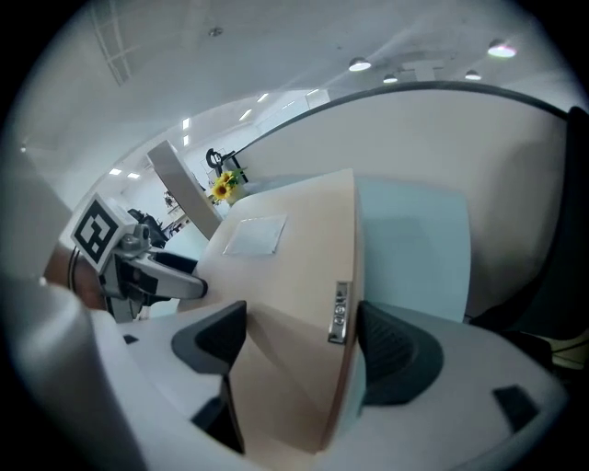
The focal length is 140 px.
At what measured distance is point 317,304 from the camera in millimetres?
81

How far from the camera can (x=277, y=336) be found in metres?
0.077

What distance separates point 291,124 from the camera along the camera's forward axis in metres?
0.488

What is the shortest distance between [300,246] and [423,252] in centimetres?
21.9

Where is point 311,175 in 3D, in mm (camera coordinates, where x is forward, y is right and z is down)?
(621, 56, -270)

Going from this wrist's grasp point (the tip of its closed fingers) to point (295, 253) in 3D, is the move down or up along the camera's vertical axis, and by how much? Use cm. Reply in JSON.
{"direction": "up", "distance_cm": 3.6}

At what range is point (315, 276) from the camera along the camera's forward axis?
3.70 inches

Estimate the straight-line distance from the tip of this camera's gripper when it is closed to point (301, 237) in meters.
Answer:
0.050

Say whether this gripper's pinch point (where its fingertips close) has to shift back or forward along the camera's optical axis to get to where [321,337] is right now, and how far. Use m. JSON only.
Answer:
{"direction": "back", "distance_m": 0.038}

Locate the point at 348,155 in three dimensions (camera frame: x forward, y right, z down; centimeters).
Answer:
(43.5, 17.1, -27.0)

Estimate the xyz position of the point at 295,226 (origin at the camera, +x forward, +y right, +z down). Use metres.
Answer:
(0.122, -0.003, -0.005)

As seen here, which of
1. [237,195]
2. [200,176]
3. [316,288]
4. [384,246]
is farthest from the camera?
[200,176]

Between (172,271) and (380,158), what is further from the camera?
(380,158)

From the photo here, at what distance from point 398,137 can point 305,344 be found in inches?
18.59

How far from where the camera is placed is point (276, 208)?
144mm

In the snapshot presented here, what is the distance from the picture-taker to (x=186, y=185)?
268 mm

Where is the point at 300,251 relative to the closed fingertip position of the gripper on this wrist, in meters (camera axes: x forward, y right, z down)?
(0.001, 0.008, -0.038)

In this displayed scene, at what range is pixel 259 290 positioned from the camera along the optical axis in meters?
0.102

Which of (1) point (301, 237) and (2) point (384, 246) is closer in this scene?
(1) point (301, 237)

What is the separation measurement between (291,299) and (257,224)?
3.32 inches

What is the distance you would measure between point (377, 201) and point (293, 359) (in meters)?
0.359

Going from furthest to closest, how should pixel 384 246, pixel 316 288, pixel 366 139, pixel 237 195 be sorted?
pixel 237 195 > pixel 366 139 > pixel 384 246 > pixel 316 288

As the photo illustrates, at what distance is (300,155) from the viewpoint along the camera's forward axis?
588 millimetres

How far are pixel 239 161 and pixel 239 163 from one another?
0.020m

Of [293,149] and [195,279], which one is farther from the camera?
[293,149]

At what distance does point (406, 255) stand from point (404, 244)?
2.4cm

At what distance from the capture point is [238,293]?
0.105 m
